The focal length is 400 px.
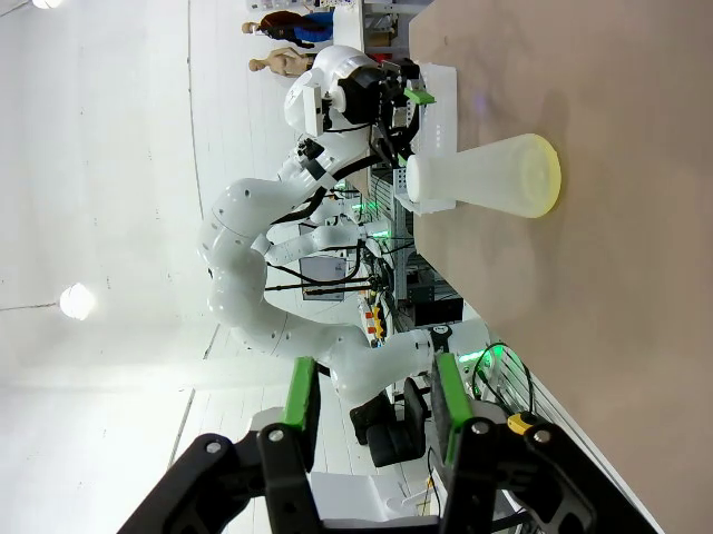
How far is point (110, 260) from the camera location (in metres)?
3.900

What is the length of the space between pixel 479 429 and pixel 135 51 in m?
4.528

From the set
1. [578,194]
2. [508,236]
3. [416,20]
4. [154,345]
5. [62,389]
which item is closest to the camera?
[578,194]

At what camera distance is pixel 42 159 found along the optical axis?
3337mm

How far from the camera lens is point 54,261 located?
3716mm

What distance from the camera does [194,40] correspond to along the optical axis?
3351 millimetres

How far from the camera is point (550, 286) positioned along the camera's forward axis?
0.467 metres

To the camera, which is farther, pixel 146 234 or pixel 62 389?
pixel 146 234

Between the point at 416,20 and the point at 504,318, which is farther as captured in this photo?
the point at 416,20

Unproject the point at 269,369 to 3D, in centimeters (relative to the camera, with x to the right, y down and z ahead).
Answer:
(-81.9, 88.8, 358.6)

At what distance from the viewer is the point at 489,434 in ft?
0.343

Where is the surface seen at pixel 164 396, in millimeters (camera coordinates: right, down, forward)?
(-1706, 1087, 3176)

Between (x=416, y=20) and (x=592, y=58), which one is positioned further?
(x=416, y=20)

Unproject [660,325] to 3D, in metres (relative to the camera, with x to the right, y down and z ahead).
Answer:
(0.266, 0.046, 0.286)

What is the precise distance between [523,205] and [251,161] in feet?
12.501

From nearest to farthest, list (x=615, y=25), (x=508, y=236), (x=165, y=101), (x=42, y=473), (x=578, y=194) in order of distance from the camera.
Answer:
(x=615, y=25) < (x=578, y=194) < (x=508, y=236) < (x=42, y=473) < (x=165, y=101)

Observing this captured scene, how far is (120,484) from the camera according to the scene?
2283 mm

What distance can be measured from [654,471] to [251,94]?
4.136m

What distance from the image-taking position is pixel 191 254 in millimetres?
4108

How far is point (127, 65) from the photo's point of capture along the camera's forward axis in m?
3.278

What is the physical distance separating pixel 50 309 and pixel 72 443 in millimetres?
2373

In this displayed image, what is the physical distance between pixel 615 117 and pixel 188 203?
4.170 meters

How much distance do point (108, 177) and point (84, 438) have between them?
260.3 centimetres
